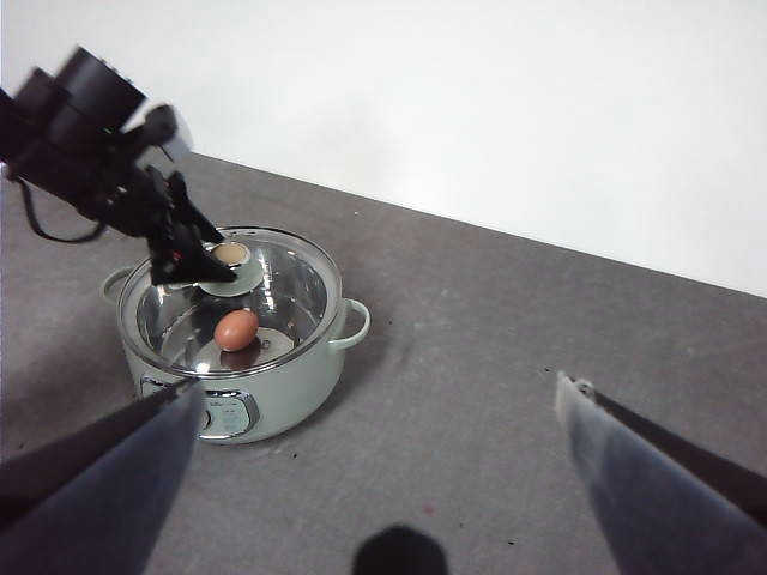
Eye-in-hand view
**Question:** I want to know the distance between the gripper fingertips and the pot located at x=265, y=388. Report lengths in metres. Reply in plain English.
**Answer:** 0.431 meters.

